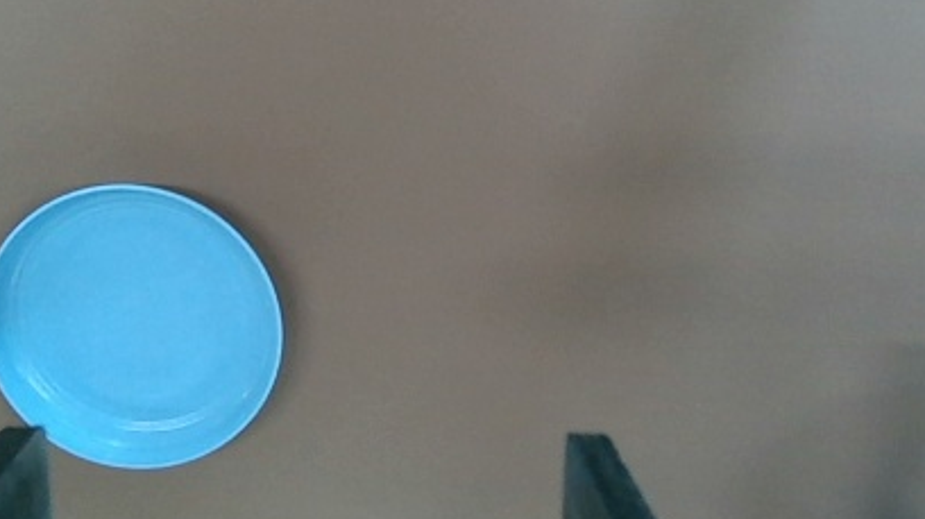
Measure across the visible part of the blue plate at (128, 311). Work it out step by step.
Real size ≈ 19.2 cm
Opposite edges: (132, 186), (132, 465)
Size in the image = 465 − 186 = 279 px
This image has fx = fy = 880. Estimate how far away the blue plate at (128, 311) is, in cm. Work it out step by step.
Depth = focal length × real size / size in the image = 880 × 19.2 / 279 = 60.6 cm
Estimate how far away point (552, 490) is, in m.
0.615
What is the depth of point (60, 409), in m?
0.601
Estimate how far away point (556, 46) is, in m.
0.557
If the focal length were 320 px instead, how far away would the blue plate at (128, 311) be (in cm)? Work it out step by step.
Depth = focal length × real size / size in the image = 320 × 19.2 / 279 = 22.0 cm
